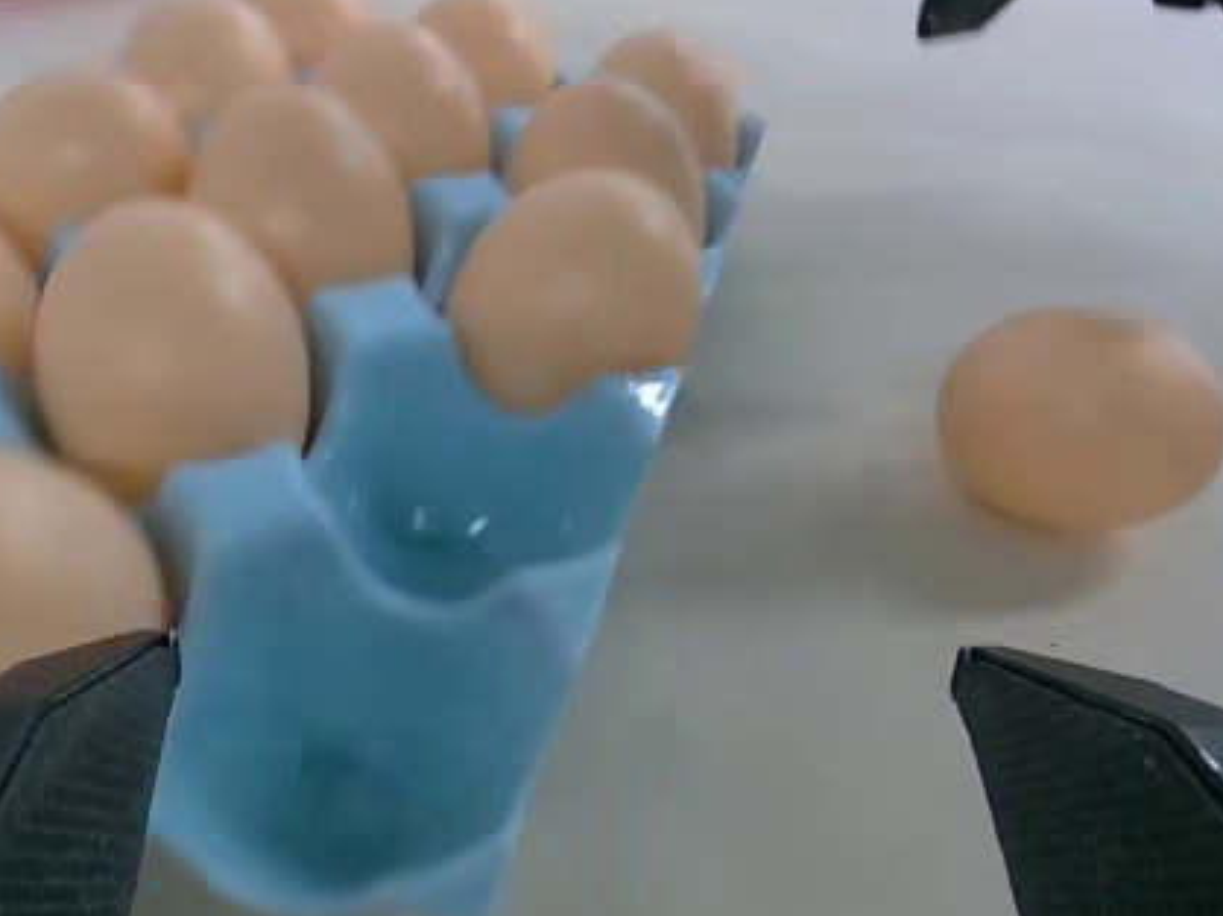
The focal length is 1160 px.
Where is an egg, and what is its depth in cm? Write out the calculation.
Pixel: (1084, 422)
Opposite edges: (1082, 311), (1082, 531)
Size in the image = 531 - 311 = 220 px
Actual size ≈ 3.8 cm
Depth = focal length × actual size / size in the image = 1160 × 3.8 / 220 = 20.0 cm
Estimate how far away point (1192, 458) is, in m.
0.193
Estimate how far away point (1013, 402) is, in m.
0.196
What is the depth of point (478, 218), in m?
0.200
